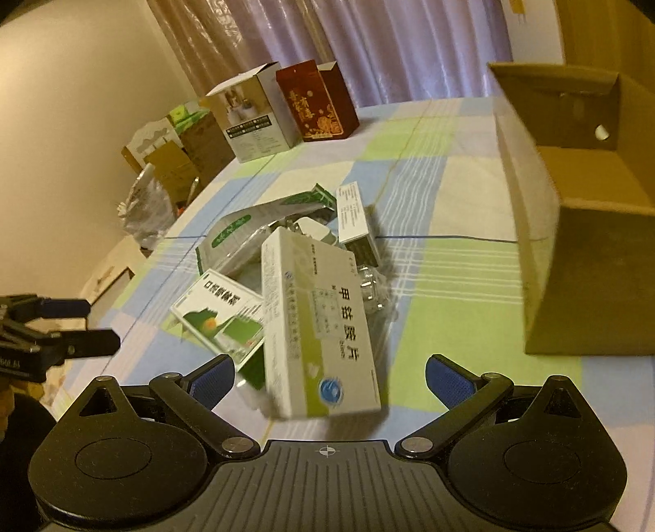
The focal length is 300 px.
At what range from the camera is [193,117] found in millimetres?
1138

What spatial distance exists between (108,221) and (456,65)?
1953 millimetres

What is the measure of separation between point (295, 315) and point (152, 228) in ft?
3.907

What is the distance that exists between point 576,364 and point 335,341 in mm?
176

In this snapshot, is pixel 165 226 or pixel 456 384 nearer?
pixel 456 384

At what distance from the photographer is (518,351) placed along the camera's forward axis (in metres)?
0.187

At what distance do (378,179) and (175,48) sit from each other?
6.424 ft

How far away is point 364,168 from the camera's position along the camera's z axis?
430mm

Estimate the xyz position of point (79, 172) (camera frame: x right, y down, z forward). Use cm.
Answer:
(-131.6, -58.9, 115.9)

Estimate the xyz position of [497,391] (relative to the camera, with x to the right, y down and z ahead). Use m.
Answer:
(0.050, 0.032, 0.076)

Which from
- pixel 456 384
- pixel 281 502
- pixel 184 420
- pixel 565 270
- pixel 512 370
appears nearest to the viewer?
pixel 281 502

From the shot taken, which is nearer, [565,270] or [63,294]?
[565,270]

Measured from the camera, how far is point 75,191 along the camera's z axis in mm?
1164

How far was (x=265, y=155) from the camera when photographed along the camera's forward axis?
1.998ft

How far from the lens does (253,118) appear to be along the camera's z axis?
0.540m

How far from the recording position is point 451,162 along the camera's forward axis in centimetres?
37.1

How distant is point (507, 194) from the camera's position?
29.5 centimetres

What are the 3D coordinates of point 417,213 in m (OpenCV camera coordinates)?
(0.102, -0.078, 0.326)

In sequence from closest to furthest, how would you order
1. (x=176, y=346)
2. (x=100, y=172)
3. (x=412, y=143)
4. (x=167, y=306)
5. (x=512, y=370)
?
(x=512, y=370) → (x=176, y=346) → (x=167, y=306) → (x=412, y=143) → (x=100, y=172)

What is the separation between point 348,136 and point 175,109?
122.8 centimetres

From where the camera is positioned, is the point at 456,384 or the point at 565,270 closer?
the point at 456,384

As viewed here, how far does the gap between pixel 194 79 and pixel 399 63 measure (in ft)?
4.240

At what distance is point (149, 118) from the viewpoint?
145.4cm
